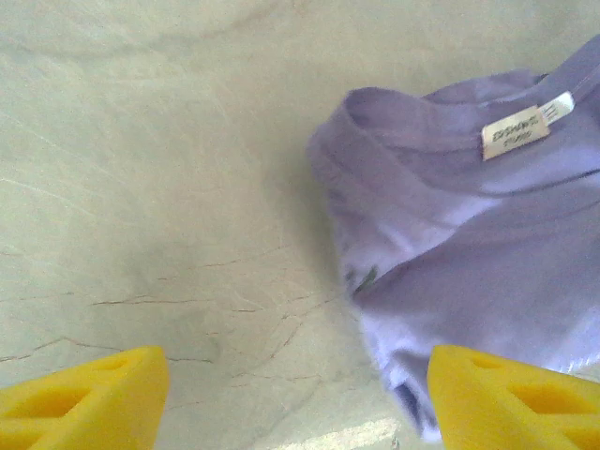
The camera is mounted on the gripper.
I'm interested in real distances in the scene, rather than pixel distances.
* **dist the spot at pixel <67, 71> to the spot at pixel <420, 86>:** 180 millimetres.
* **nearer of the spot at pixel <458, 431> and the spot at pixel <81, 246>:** The spot at pixel <458, 431>.
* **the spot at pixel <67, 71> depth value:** 152 millimetres.
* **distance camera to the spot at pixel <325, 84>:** 193 millimetres.
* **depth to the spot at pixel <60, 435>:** 56 millimetres.
